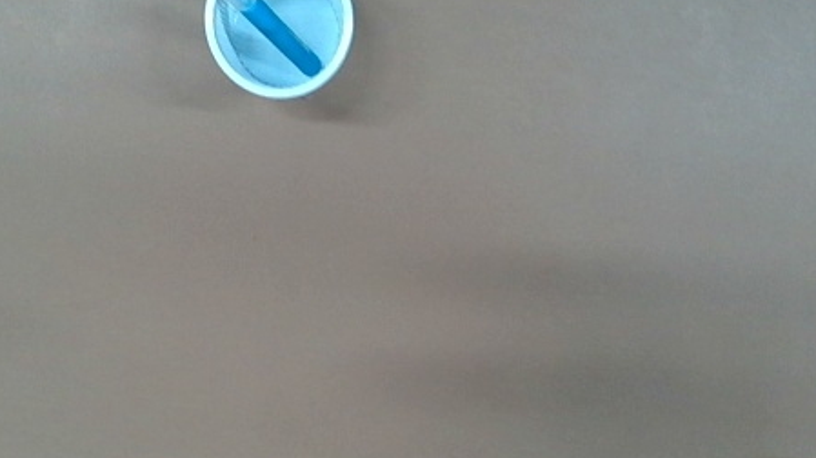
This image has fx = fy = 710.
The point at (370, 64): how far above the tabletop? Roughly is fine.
0 inches.
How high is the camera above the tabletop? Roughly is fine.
21 inches.
